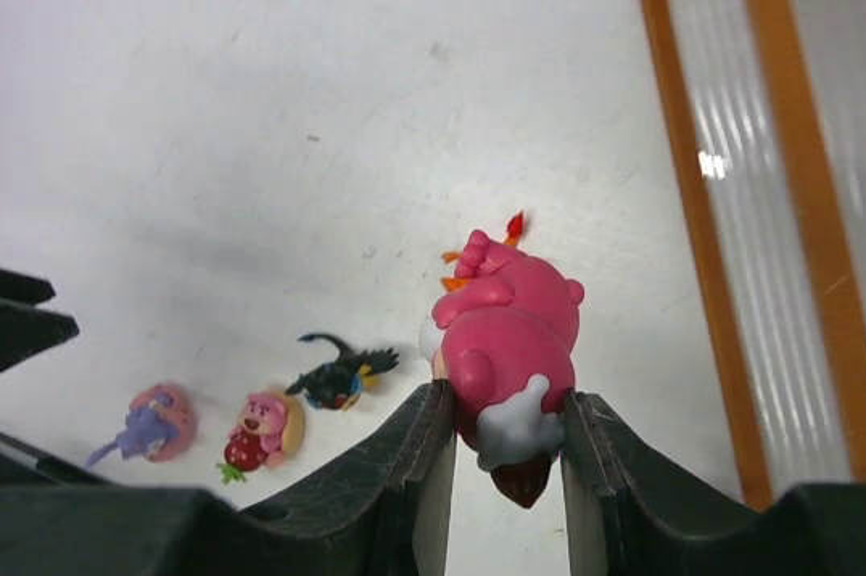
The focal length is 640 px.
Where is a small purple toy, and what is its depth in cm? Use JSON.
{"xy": [158, 432], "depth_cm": 52.2}
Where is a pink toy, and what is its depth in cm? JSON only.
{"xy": [499, 335], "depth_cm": 14.0}
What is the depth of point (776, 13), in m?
0.314
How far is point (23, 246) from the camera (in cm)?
60.5
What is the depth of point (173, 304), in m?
0.566
